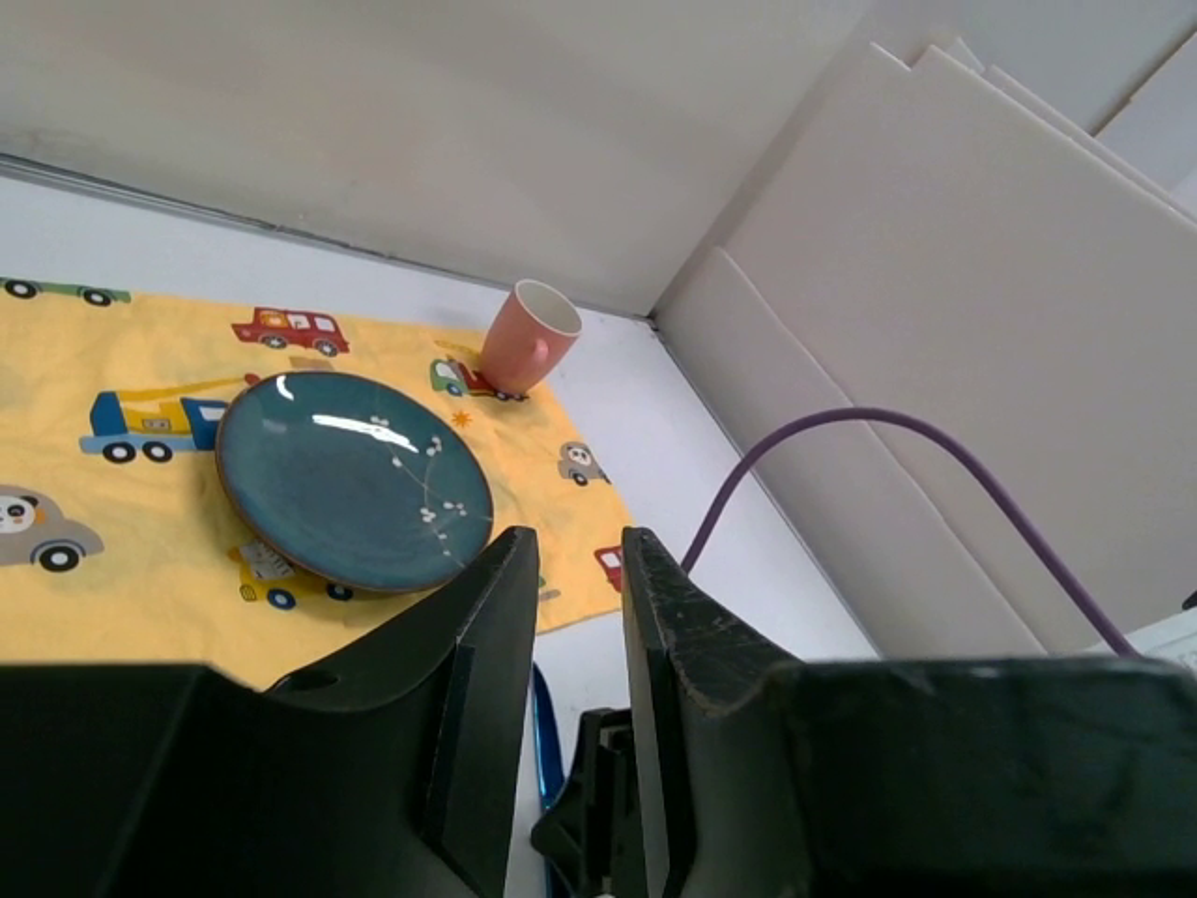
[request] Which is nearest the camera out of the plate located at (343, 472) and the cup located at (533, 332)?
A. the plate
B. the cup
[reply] A.
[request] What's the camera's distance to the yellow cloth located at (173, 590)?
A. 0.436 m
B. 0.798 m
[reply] A.
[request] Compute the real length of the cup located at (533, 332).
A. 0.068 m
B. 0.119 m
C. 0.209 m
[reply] B.
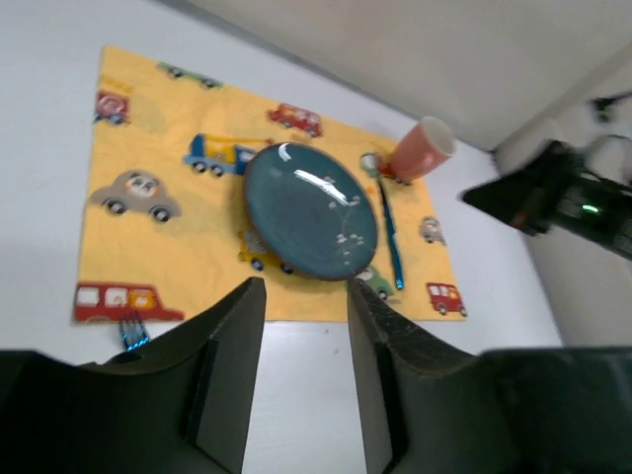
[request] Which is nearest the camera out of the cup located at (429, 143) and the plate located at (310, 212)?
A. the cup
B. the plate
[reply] B.
